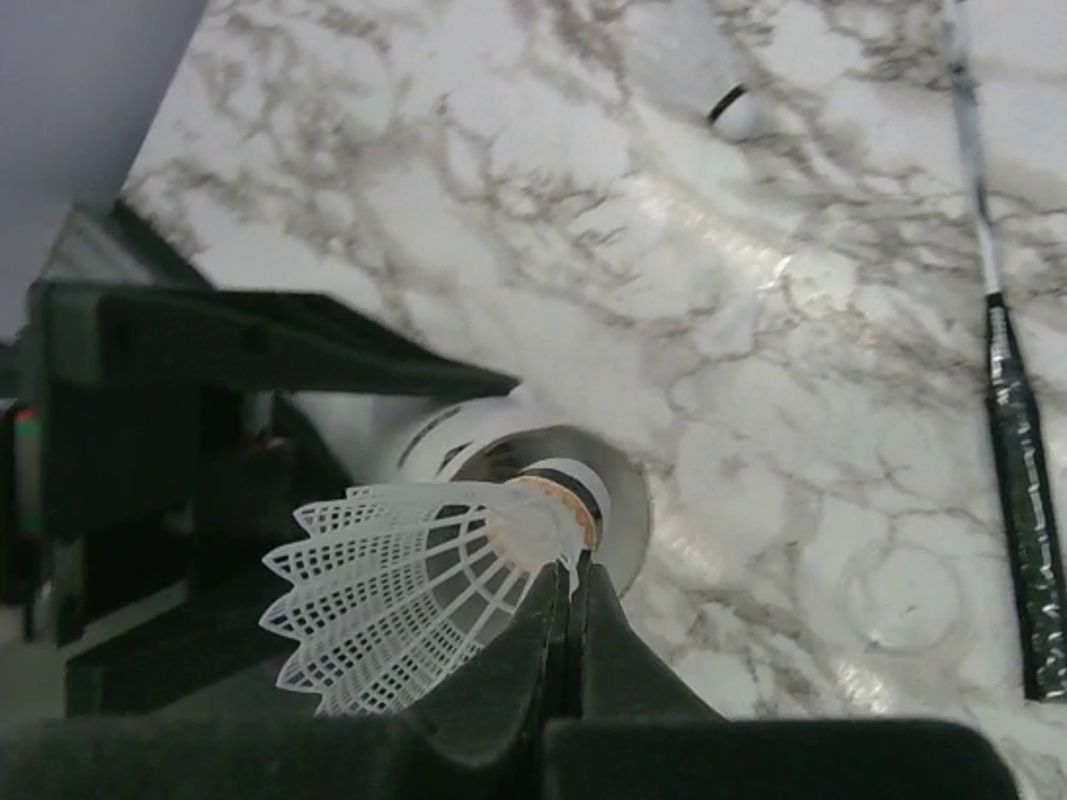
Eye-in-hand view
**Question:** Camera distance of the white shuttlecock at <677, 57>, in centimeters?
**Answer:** 46.6 cm from the camera.

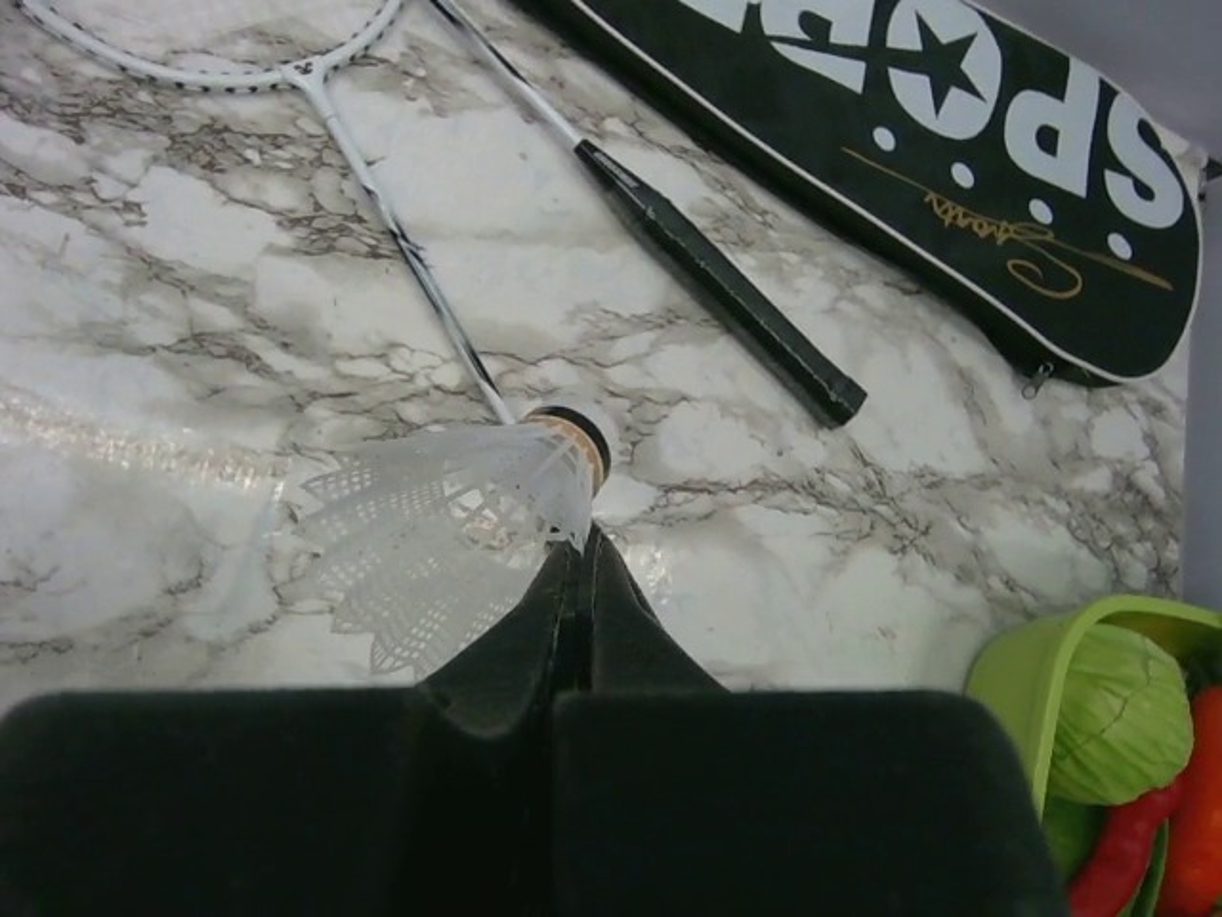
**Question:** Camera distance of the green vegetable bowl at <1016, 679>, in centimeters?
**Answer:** 40.3 cm from the camera.

